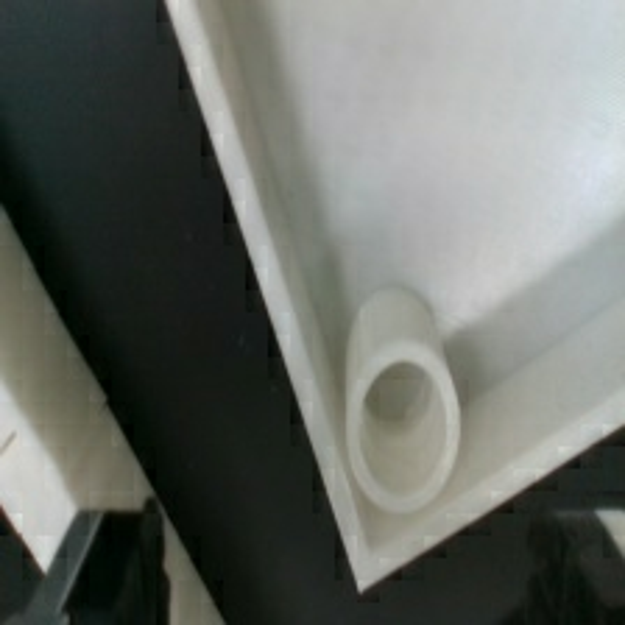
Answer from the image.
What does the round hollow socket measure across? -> 1.2 in
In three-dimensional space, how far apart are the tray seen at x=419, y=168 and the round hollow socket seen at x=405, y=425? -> 1.9 in
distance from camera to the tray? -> 5.4 in
